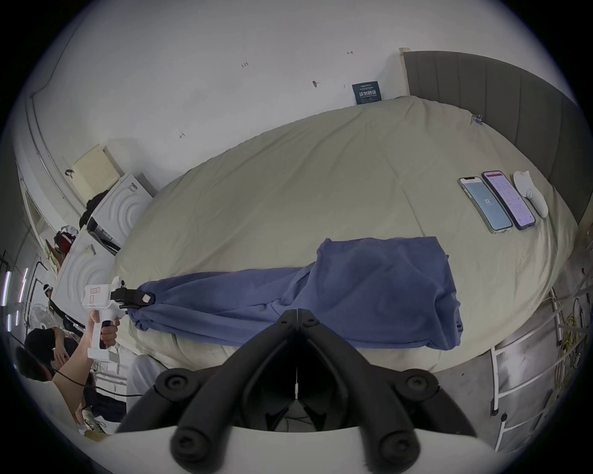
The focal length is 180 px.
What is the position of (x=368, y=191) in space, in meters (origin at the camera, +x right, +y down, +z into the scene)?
(0.143, -0.092, 0.325)

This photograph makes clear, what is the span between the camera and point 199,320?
245 mm

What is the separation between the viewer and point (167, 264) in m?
0.425

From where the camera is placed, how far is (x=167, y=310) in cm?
25.7

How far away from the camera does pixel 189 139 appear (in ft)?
3.315

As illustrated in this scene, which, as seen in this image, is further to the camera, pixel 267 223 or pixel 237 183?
pixel 237 183

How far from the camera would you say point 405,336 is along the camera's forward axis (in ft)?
0.504

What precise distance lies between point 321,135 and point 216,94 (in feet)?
2.789

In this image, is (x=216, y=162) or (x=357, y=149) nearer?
(x=357, y=149)

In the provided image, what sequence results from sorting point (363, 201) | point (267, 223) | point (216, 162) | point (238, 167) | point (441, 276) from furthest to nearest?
1. point (216, 162)
2. point (238, 167)
3. point (267, 223)
4. point (363, 201)
5. point (441, 276)

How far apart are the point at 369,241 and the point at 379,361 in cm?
16.4

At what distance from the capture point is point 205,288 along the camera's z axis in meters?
0.286

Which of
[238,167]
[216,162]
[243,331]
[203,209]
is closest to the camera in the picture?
[243,331]

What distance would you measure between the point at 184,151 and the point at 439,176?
1.527 m

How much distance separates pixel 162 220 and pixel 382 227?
861 mm

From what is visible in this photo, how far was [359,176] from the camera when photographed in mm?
360

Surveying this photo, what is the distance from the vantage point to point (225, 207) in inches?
18.66

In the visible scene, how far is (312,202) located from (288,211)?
52 millimetres

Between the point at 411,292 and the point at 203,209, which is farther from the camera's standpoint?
the point at 203,209

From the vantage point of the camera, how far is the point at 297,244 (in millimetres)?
305

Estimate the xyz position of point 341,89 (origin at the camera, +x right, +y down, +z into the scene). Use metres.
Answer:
(0.278, -0.917, 0.811)

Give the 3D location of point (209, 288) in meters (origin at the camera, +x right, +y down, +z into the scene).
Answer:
(-0.158, 0.093, 0.285)

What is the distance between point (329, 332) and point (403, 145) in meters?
0.503
